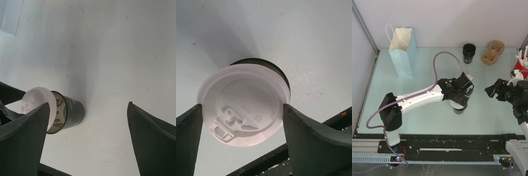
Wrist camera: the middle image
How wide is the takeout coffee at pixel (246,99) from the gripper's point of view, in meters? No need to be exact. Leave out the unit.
0.09
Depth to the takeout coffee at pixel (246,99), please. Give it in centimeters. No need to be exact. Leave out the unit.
15
